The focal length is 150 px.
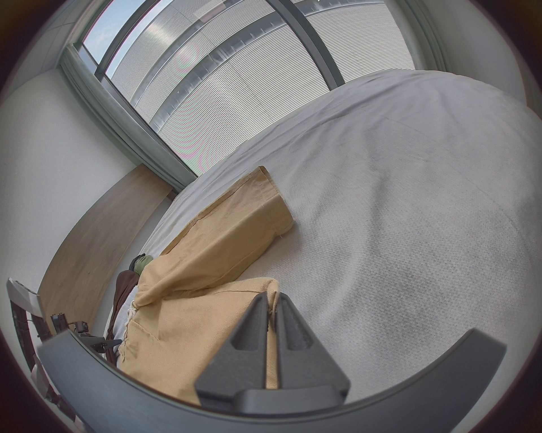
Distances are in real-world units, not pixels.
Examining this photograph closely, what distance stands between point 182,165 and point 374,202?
54.70 inches

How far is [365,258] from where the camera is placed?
9.6 centimetres

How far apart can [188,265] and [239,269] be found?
5.7 cm

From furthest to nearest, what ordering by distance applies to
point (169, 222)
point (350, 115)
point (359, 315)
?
point (169, 222) > point (350, 115) > point (359, 315)

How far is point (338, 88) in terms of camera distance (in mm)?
619

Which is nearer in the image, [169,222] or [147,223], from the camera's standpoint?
[169,222]

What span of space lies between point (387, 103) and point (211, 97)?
3.729 feet

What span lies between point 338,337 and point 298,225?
0.368ft

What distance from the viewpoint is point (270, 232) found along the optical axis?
14.5 centimetres

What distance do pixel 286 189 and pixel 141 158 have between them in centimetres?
146.6

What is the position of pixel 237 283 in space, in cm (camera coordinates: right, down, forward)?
(-3.3, 6.7, 13.7)

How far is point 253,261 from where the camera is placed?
15.6 centimetres

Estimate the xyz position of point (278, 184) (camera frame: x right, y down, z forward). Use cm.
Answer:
(1.3, -5.5, 24.7)

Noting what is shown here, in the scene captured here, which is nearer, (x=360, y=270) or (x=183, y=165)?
(x=360, y=270)

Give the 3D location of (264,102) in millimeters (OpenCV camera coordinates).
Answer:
(-44, -833, 911)

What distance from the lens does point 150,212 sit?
962 millimetres

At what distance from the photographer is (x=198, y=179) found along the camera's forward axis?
104.0cm

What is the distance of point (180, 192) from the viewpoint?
3.989ft

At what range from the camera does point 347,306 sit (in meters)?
0.08

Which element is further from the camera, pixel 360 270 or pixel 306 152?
pixel 306 152

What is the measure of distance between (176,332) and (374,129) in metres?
0.41

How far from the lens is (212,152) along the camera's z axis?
1.15 meters

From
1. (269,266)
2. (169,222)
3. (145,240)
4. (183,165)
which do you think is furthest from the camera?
(183,165)
